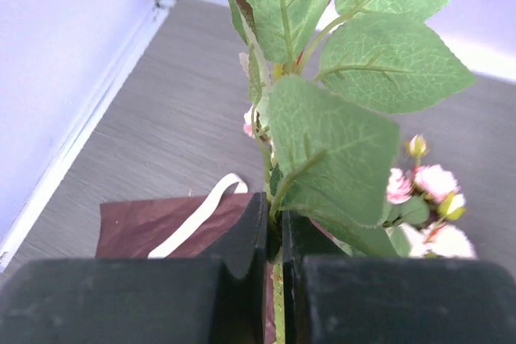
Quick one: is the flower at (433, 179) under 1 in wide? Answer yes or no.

No.

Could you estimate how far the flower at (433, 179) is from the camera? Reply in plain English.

Maybe 17.6 in.

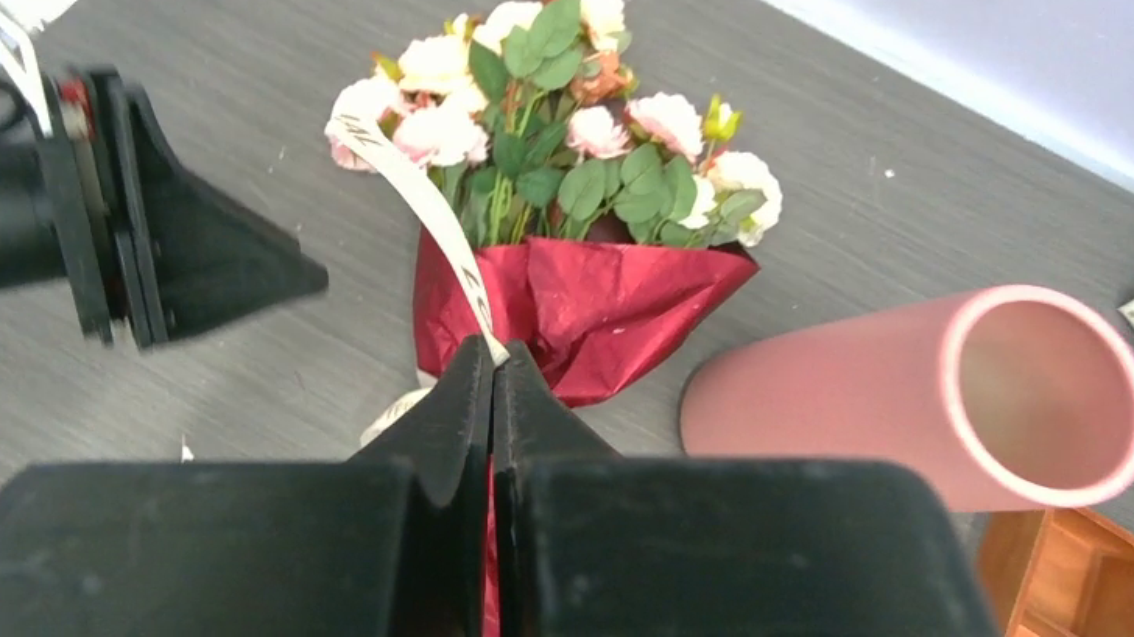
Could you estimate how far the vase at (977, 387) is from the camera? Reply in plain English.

Maybe 13.4 in.

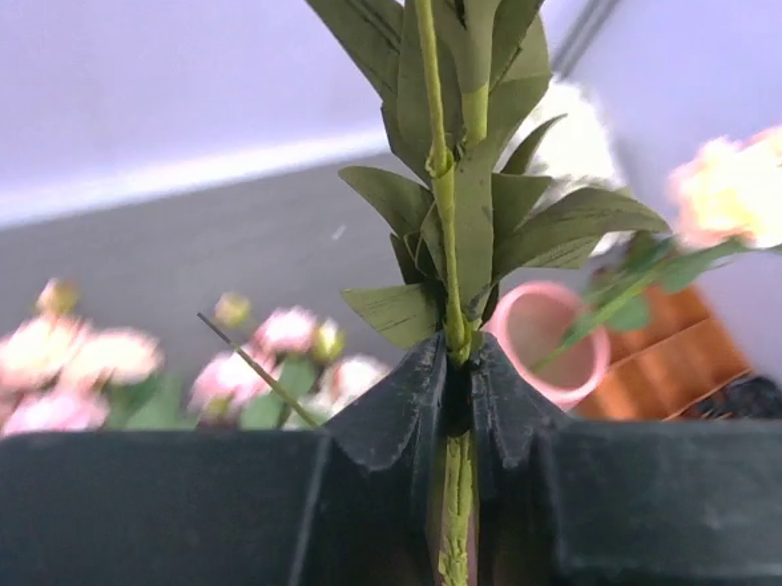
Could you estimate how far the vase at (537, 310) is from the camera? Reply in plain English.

Maybe 16.9 in.

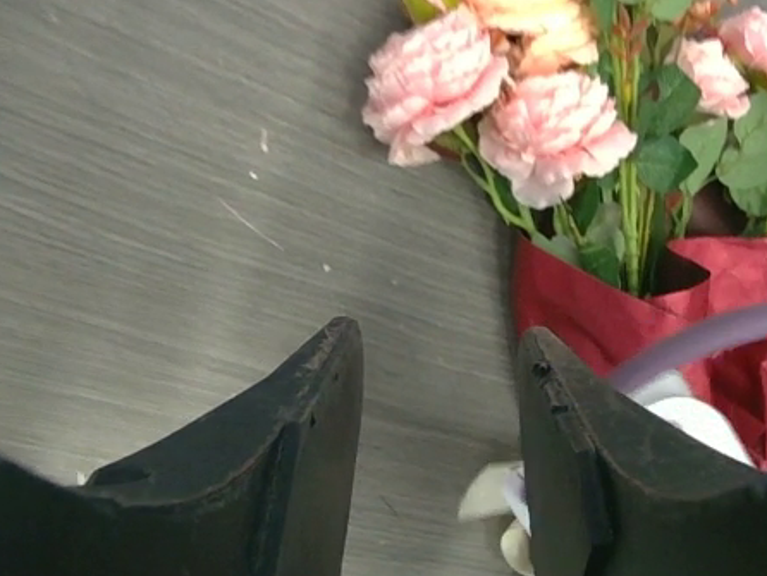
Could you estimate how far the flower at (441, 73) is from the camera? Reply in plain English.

Maybe 12.9 in.

